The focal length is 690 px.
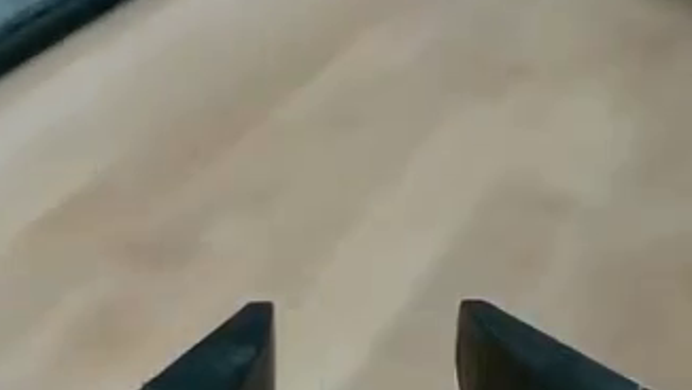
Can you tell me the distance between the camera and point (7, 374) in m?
0.312

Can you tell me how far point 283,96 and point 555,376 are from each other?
1.304 feet

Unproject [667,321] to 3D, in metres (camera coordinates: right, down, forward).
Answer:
(0.170, 0.067, 0.370)

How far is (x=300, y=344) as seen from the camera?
33.9 cm

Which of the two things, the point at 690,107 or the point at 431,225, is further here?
the point at 690,107

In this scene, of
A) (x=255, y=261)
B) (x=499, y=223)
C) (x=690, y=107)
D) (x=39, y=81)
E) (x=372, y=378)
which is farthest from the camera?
(x=690, y=107)

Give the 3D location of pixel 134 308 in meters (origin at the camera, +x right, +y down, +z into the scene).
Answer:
(-0.108, 0.058, 0.343)

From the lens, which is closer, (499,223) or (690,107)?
(499,223)

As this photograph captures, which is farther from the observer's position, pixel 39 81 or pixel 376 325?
pixel 39 81

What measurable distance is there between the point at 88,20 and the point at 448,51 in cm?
26.2

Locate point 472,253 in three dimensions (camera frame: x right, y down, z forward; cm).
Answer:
(7.0, 3.3, 38.8)

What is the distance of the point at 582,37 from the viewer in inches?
21.15

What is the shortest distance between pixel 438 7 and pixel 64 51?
0.281m

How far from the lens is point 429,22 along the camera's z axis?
53.3 cm

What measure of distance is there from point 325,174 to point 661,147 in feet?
0.733

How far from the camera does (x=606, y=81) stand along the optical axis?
0.503 metres

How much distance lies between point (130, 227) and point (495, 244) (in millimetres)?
205

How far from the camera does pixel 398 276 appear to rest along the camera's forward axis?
0.373 metres

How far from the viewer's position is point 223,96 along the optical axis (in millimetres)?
456

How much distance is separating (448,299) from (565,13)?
0.301 meters

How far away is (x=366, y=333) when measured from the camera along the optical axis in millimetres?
347

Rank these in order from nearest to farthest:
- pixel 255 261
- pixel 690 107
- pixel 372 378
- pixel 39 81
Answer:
pixel 372 378
pixel 255 261
pixel 39 81
pixel 690 107

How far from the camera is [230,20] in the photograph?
51.2cm
